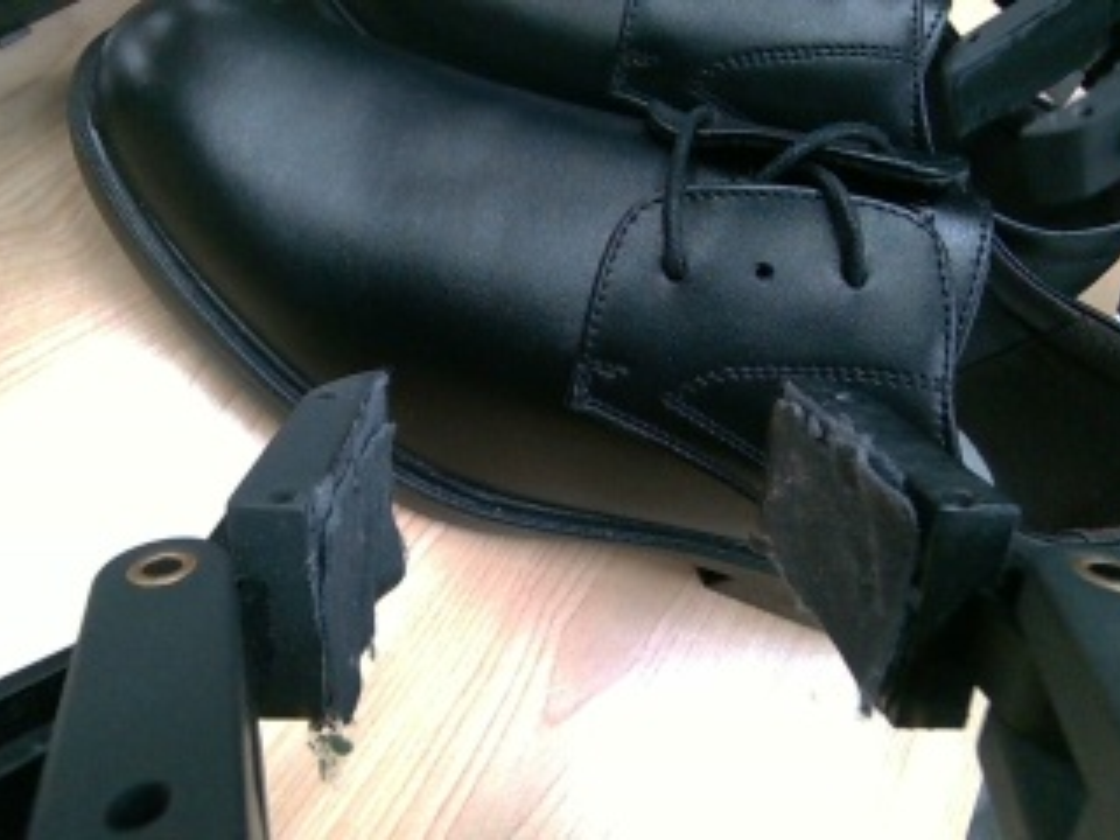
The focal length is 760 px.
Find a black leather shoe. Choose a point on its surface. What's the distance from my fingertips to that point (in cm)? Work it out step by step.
Where the fingertips would meet: at (572, 433), depth: about 11.2 cm
Black leather shoe: at (589, 271), depth: about 16.4 cm
Forward = object depth - fingertip depth = 16.4 - 11.2 = 5.2 cm
Right of the fingertips: about 0.9 cm
Down from the fingertips: about -3.4 cm
Distance = sqrt(forward^2 + right^2 + down^2) = sqrt(5.2^2 + 0.9^2 + (-3.4)^2) = 6.3 cm
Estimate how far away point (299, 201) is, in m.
0.170
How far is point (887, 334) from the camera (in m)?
0.154
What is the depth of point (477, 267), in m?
0.166
